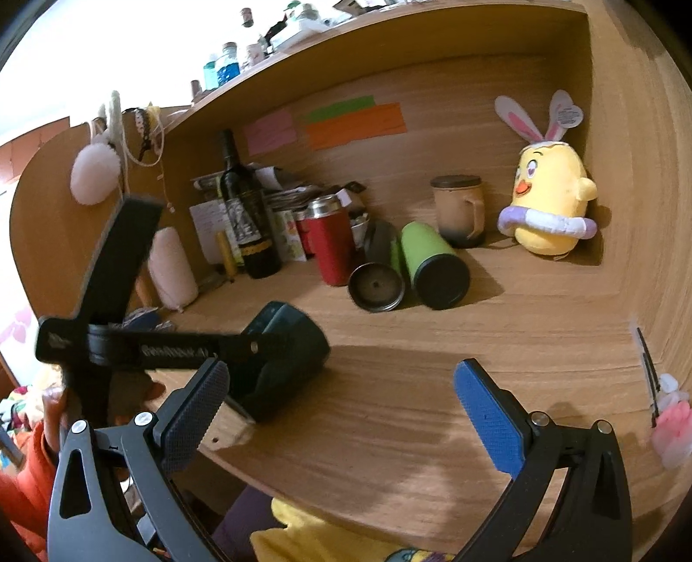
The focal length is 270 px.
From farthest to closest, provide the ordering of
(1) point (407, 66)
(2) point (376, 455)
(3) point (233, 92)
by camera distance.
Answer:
1. (1) point (407, 66)
2. (3) point (233, 92)
3. (2) point (376, 455)

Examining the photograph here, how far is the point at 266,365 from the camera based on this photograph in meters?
0.182

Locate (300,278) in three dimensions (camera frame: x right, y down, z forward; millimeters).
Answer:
(-79, -4, 465)

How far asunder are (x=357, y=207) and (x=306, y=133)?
0.212m

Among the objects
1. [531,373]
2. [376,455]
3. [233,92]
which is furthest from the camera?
[233,92]

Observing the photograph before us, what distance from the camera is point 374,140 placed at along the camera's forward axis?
0.487 m

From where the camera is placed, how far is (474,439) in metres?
0.143

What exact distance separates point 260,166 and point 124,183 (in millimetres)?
291

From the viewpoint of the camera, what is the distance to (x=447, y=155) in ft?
1.461

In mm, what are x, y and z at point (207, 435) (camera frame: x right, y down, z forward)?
(-121, 135, 185)

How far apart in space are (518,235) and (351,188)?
32.4cm

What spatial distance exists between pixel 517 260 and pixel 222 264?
603mm

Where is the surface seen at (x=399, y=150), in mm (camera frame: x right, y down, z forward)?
(106, -256, 478)

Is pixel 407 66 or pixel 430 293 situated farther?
pixel 407 66

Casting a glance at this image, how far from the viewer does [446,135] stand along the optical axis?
427 mm

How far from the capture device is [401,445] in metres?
0.156

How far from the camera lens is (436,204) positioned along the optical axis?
17.05 inches

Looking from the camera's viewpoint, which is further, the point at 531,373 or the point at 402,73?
the point at 402,73

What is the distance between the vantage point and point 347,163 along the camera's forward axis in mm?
533

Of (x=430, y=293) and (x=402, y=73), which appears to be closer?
(x=430, y=293)

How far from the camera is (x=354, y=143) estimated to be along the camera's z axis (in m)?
0.506

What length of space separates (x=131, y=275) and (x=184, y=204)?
0.511 m

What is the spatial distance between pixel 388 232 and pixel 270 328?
277 millimetres
